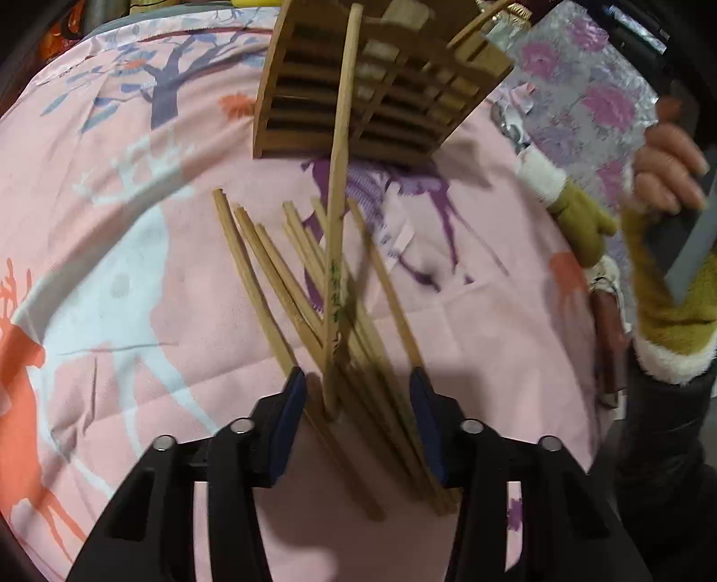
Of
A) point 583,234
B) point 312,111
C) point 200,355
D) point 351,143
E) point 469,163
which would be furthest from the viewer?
point 583,234

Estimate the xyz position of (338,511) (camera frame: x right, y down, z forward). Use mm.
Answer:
(-11, 110, 117)

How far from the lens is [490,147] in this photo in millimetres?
303

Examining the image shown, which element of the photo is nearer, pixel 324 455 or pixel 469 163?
pixel 324 455

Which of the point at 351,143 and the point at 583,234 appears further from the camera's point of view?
the point at 583,234

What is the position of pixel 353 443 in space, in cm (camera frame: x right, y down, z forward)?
(-0.4, 7.3, 13.3)

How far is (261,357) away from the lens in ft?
0.418

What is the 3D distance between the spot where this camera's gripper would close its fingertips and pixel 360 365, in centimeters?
1.5

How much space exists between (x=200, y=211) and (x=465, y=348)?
0.190m

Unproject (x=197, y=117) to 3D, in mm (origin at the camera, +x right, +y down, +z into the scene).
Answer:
(-120, -138, 141)

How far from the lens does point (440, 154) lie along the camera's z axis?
24.1 centimetres

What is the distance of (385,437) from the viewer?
14.0cm

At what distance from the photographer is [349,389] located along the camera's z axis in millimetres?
141

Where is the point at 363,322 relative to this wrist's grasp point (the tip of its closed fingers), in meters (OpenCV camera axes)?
(0.002, -0.025, 0.023)

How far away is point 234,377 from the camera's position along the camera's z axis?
4.70 inches

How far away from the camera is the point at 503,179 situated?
0.898 ft

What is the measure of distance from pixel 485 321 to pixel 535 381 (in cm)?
8.1

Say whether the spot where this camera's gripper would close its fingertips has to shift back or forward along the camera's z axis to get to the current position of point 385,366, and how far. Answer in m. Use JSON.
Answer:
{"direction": "forward", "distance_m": 0.020}

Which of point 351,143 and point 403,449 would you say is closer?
point 403,449

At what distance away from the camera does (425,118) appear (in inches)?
6.33

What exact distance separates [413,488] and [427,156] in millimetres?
244

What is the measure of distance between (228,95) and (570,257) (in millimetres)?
443

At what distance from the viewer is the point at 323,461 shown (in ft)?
0.406

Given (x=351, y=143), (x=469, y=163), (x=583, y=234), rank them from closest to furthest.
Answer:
(x=351, y=143) < (x=469, y=163) < (x=583, y=234)

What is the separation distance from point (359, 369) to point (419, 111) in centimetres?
17.5

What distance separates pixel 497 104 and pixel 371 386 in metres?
0.518

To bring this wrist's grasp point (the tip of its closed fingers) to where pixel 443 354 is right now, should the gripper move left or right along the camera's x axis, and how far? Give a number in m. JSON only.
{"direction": "right", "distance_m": 0.055}
